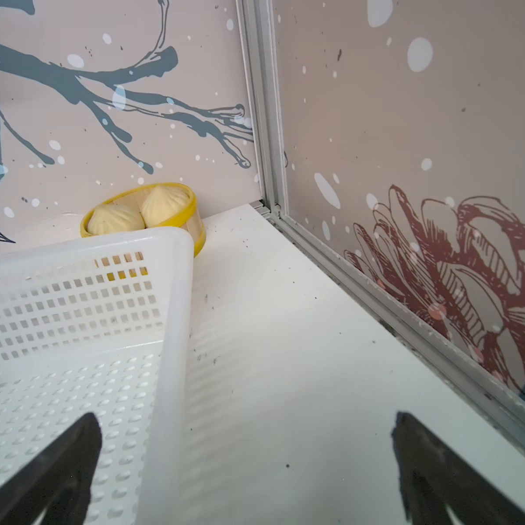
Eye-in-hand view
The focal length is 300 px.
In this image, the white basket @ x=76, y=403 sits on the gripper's left.
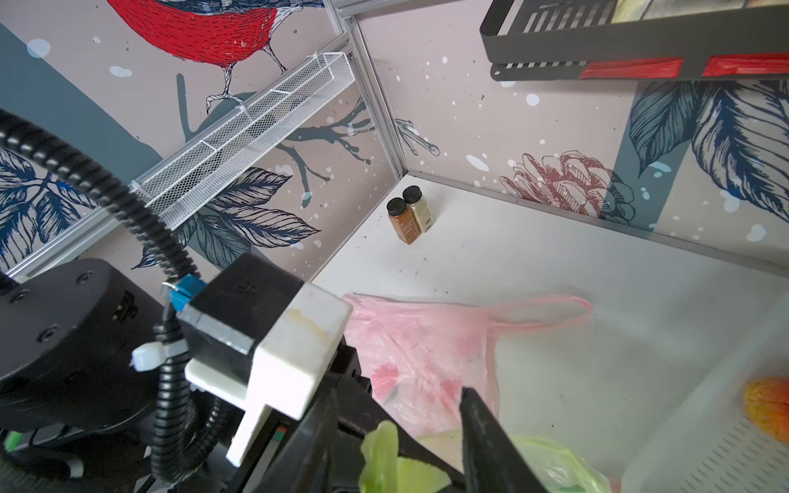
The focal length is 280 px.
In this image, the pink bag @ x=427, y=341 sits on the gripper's right.
